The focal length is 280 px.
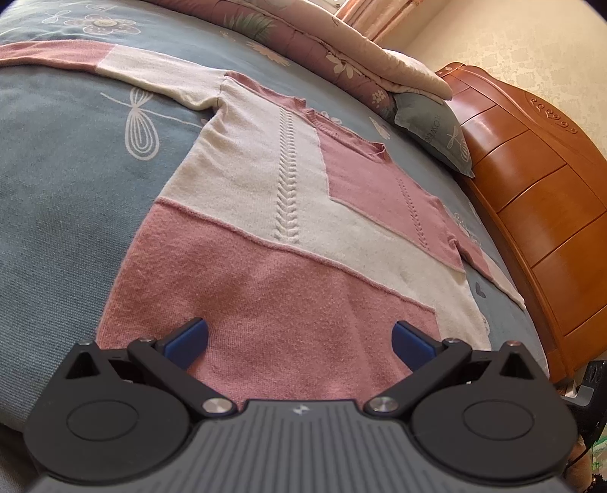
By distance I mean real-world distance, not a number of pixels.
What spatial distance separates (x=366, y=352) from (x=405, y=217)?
256 millimetres

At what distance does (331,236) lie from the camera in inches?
9.99

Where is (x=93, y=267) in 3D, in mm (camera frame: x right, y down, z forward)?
(-115, 7, 127)

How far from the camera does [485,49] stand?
1173mm

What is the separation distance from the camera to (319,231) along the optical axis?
249 mm

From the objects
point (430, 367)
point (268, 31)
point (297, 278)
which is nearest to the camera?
point (430, 367)

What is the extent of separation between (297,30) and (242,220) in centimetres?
90.1

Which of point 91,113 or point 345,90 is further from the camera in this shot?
point 345,90

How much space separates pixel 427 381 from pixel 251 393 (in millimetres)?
101

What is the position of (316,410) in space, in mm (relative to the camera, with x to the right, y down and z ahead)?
(4, 35, 57)

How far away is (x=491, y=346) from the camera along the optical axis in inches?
14.14

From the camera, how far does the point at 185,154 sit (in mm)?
218

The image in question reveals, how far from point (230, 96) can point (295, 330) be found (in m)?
0.312

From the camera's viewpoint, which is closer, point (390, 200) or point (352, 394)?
point (352, 394)

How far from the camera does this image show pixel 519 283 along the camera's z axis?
2.351 ft

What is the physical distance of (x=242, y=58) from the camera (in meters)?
0.489

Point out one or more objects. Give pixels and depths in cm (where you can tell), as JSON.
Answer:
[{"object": "wooden headboard", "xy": [538, 197], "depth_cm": 72.4}, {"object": "bed", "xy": [57, 182]}]

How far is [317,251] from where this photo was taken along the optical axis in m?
0.229
